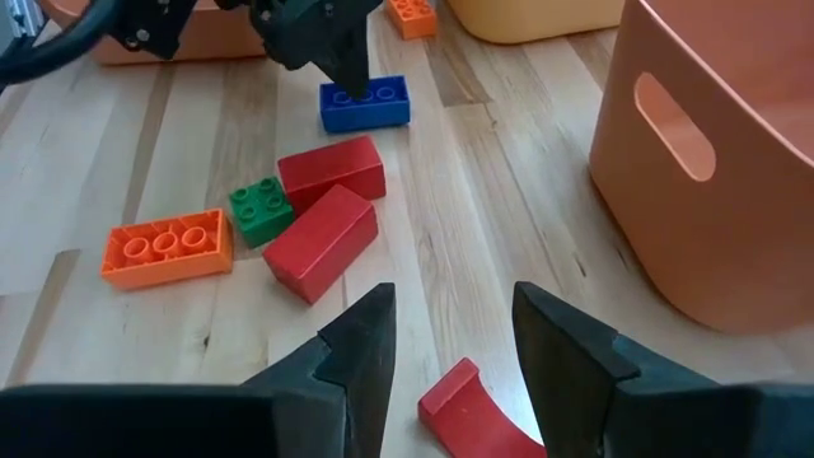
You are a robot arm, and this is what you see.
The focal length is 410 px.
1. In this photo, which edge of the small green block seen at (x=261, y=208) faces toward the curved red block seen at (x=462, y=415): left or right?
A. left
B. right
B
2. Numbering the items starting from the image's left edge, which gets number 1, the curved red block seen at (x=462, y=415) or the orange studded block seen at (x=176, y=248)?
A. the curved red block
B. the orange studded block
B
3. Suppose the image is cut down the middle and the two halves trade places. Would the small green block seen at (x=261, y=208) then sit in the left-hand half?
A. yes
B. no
B
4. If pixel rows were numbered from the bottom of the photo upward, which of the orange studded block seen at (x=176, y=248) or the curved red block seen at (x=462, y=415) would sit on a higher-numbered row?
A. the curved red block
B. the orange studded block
B
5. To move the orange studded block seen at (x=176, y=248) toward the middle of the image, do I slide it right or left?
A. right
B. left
A
